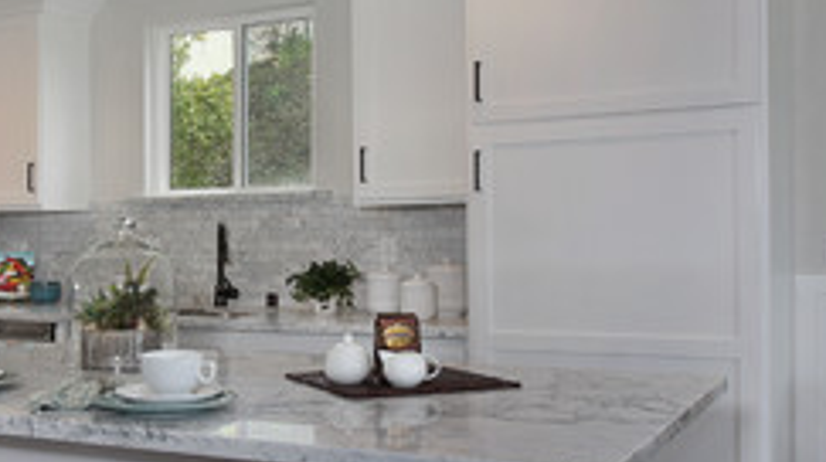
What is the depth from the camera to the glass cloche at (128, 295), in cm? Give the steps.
Edges: (121, 218), (128, 373)
Real size across the line of sight ≈ 34.9 cm
Size in pixels = sqrt((128 - 121)^2 + (373 - 218)^2) = 155 px
Focal length ≈ 1150 px
Distance = focal length * real size / size in pixels = 1150 * 34.9 / 155 = 258.9 cm
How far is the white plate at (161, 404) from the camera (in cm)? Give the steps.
Edges: (92, 401), (231, 401)
Real size across the line of sight ≈ 25.3 cm
Size in pixels = 231 - 92 = 139 px
Distance = focal length * real size / size in pixels = 1150 * 25.3 / 139 = 209.3 cm
